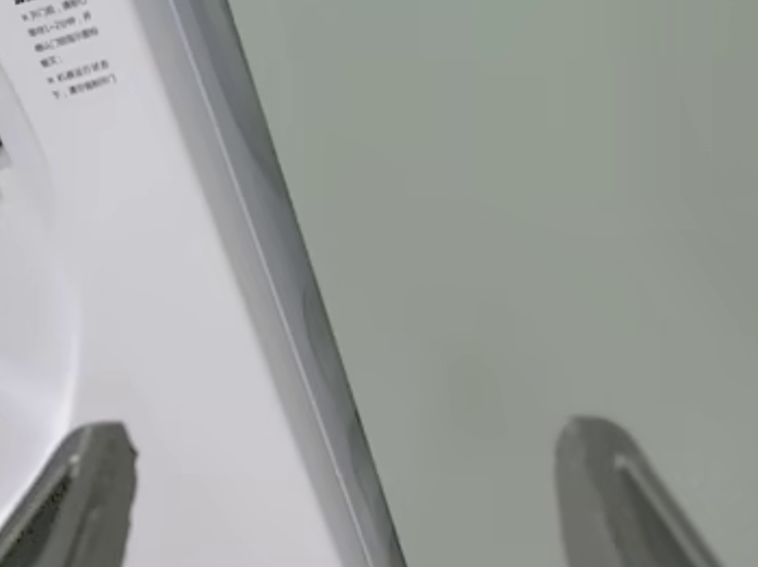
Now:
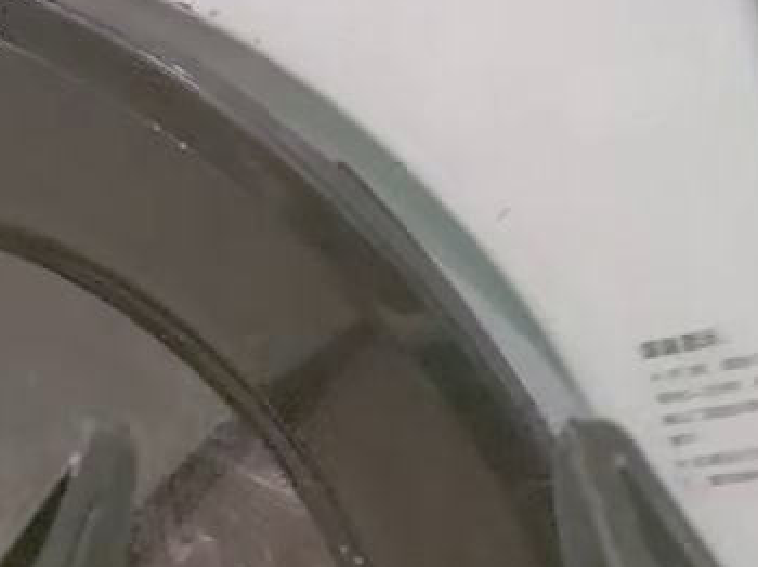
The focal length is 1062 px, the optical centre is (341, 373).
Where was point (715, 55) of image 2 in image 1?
out of view
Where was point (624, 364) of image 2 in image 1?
[3, 9]
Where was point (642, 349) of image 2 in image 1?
out of view
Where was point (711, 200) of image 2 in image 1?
out of view
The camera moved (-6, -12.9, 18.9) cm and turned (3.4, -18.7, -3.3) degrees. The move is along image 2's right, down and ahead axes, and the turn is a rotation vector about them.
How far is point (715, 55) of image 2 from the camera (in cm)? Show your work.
Match in image 1: out of view, so can't triangulate
Estimated depth ≈ 25.1 cm
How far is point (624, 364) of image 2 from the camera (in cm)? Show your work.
Match in image 1: (3, 9)
Lens distortion: small
With the camera's turn undone = (3, 9) rotated by (-3.4, 18.7, 3.3) degrees = (381, 85)
Shift in y = 85 - 364 = -279 px
Pixels from centre = 85 - 373 = -288 px
Depth = (focal length × move down - pixels from centre × move ahead) / shift = (1062 × (-12.9) - (-288) × 18.9) / (-279) = (-13699.8 - (-5443.2)) / (-279) = -8256.6 / (-279) = 29.6 cm
